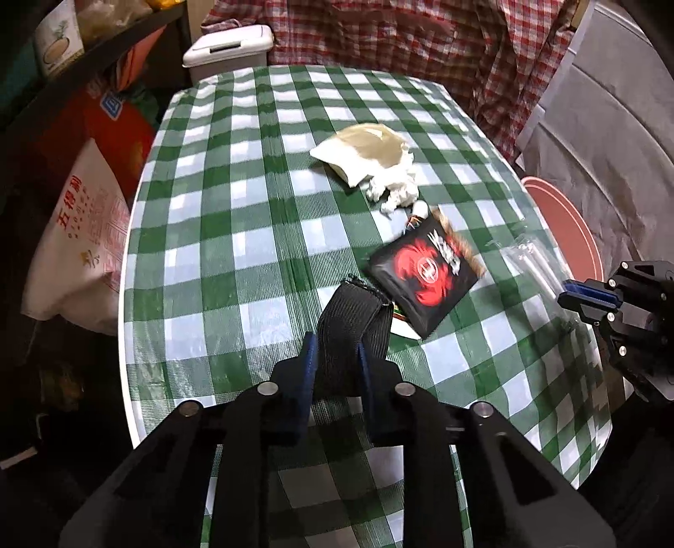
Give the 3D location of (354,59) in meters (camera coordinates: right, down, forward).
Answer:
(0.049, -0.613, 0.551)

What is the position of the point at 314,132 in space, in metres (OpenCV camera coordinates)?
(-0.025, -0.155, 0.251)

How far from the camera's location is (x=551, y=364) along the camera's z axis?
174 mm

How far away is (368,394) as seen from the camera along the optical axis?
80mm

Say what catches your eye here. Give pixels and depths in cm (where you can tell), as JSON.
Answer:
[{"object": "crumpled white tissue", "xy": [392, 192], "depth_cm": 21.2}, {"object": "white bin", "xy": [229, 46]}, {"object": "tan-stained paper", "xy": [362, 153], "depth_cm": 21.7}]

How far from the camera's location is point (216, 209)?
19.7 cm

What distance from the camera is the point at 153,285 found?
16.3cm

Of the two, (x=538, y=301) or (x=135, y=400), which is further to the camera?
(x=538, y=301)

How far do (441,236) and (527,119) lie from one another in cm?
55.2

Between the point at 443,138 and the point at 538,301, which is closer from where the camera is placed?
the point at 538,301

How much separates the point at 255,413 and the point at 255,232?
5.92 inches

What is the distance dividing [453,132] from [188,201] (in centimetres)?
33.7

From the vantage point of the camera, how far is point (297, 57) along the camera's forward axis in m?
0.534

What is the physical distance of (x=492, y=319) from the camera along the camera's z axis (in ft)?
0.613

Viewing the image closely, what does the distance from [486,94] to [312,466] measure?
739mm

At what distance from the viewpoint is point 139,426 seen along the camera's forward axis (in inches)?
4.62

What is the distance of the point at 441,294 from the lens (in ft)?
0.601

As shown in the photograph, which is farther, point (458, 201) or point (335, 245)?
point (458, 201)
